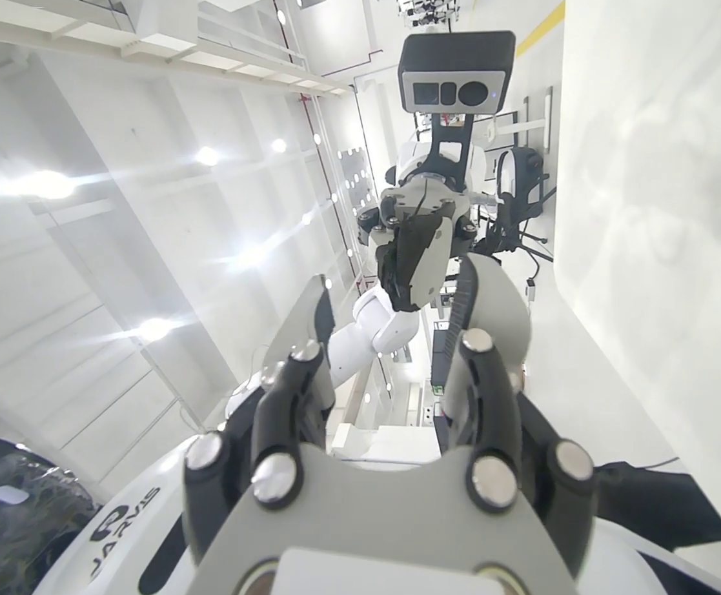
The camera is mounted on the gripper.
[request] Do you think pixel (129, 567) or pixel (176, 401) is closer to the camera?
[reply] pixel (129, 567)
[request] Quick check: how far is pixel (176, 401) from pixel (90, 80)? Round it.
[reply] roughly 4.3 m
[request] Estimate how far from the lens pixel (122, 465) is. Round it.
[reply] roughly 4.2 m
[request] What is the depth value of pixel (192, 289)? Round it.
[reply] roughly 4.5 m
